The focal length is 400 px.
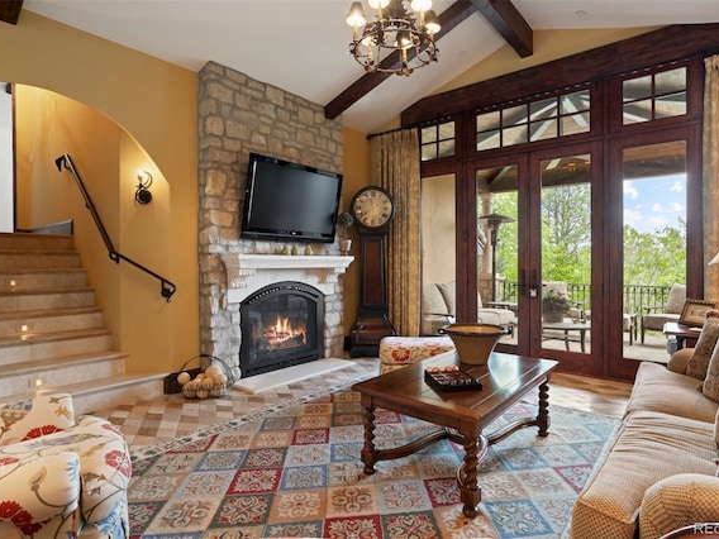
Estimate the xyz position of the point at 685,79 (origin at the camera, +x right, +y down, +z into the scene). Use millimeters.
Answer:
(2907, -1697, 3510)

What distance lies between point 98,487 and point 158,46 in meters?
3.51

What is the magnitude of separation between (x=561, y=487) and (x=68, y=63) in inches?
169

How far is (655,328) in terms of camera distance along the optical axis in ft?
12.3

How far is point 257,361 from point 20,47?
3.09 m

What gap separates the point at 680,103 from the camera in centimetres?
353

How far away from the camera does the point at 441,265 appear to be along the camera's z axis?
16.8 ft

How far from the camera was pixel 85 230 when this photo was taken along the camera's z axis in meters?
4.22

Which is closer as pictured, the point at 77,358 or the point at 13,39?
the point at 13,39

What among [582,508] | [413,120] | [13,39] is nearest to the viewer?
[582,508]

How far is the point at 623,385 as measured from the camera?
146 inches

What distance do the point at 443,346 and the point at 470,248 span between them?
1933 mm

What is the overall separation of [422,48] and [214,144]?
2016 millimetres

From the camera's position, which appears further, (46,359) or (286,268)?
(286,268)

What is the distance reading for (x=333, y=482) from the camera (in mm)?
2108

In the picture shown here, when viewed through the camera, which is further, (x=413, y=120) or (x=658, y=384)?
(x=413, y=120)

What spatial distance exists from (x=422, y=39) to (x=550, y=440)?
104 inches

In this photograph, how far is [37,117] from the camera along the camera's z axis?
4.85 metres

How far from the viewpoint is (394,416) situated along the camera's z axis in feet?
9.85

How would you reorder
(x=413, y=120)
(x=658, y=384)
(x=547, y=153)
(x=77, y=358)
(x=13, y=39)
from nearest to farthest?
(x=658, y=384) → (x=13, y=39) → (x=77, y=358) → (x=547, y=153) → (x=413, y=120)

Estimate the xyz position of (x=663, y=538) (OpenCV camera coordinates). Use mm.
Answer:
(685, 605, 887)

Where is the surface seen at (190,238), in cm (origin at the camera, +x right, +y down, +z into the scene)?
(-155, -28, 375)

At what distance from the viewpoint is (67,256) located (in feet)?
14.0
